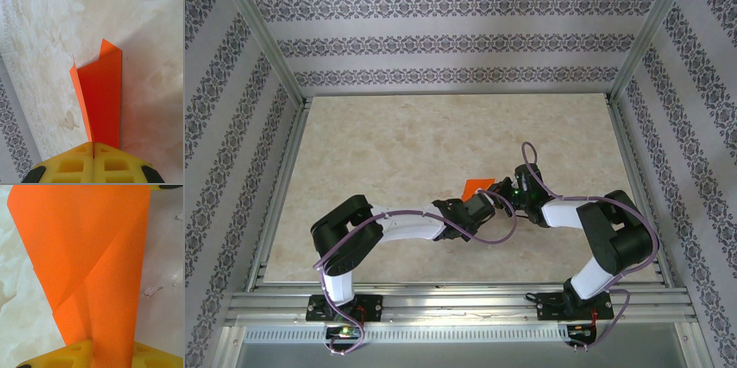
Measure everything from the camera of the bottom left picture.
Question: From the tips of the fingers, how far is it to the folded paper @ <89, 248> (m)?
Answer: About 0.064 m.

